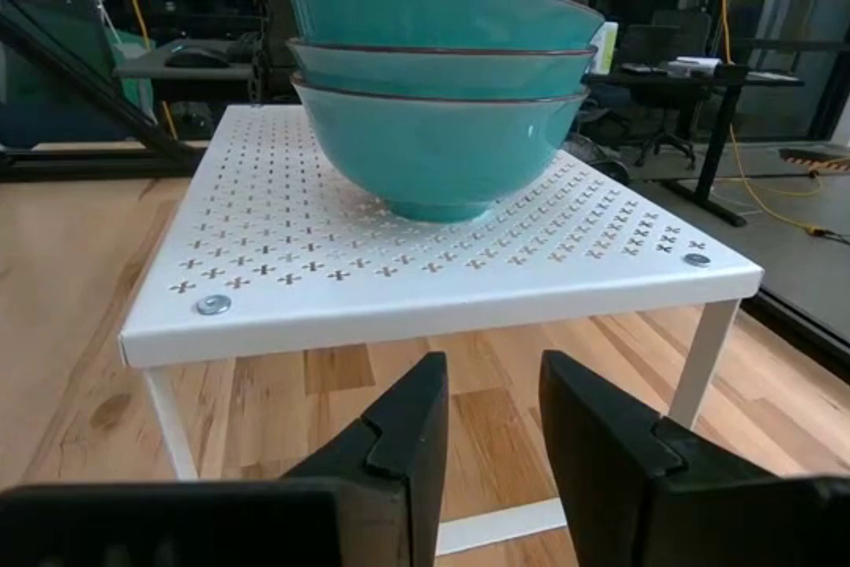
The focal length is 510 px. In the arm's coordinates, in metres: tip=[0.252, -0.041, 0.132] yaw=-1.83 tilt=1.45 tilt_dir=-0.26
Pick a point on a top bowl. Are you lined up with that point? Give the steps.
Top bowl: pixel (469, 24)
Where the gripper would land, going straight down: below the image
Error right in the image ≈ -0.007 m
Error up in the image ≈ 0.084 m
Image right, in the arm's axes = (cos(yaw), sin(yaw)) = (cos(-1.83), sin(-1.83)) = (-0.256, -0.967)
Image up, in the arm's axes = (-sin(yaw), cos(yaw)) = (0.967, -0.256)
Move = error right * image right + error up * image up = -0.007 * (-0.256, -0.967) + 0.084 * (0.967, -0.256) = (0.083, -0.015) m
Goal = tip + move = (0.252, -0.041) + (0.083, -0.015) = (0.335, -0.056) m
Length of the move = sqrt(0.083^2 + (-0.015)^2) = 0.084 m
Lined up (within 0.02 m)? 0.084 >= 0.02, so no
